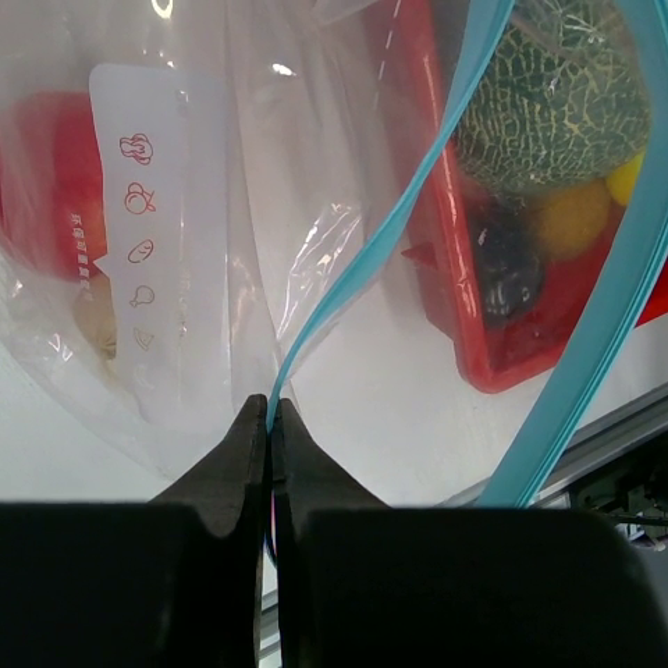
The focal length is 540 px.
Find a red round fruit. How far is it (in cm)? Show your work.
Position in the image: (35, 170)
Opposite edges: (30, 96), (41, 272)
Apparent span = √((41 - 30)² + (272 - 96)²) = 176 px
Actual span ≈ 8.6 cm
Depth = focal length × actual span / apparent span = 540 × 8.6 / 176 = 26.4 cm
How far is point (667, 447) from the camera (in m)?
0.480
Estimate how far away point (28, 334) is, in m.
0.299
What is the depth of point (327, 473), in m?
0.091
